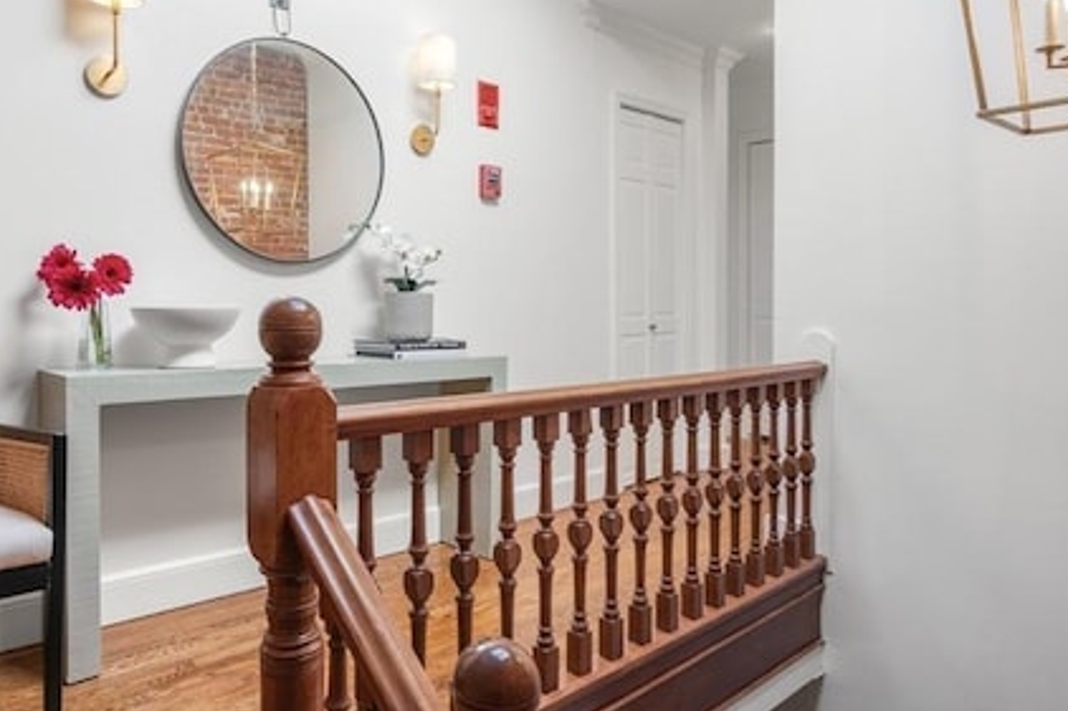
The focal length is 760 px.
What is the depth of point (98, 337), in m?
2.193
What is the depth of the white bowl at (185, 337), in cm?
220.9
